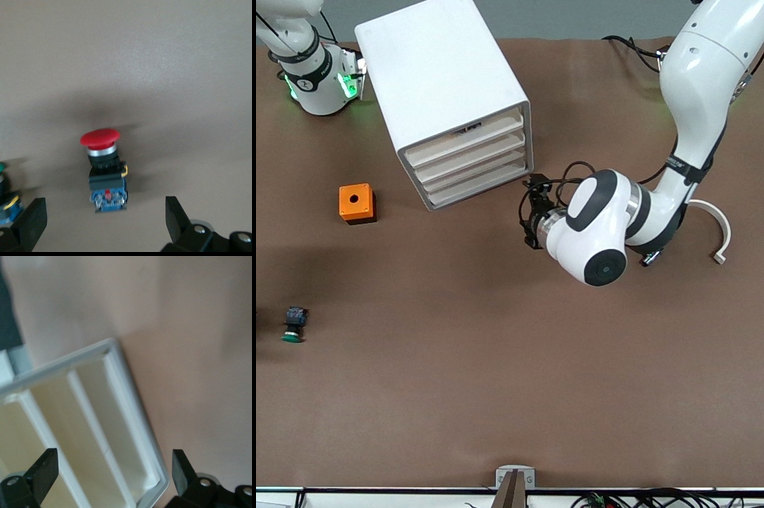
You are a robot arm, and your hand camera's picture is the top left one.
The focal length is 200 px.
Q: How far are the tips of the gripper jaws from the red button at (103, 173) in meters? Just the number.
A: 0.033
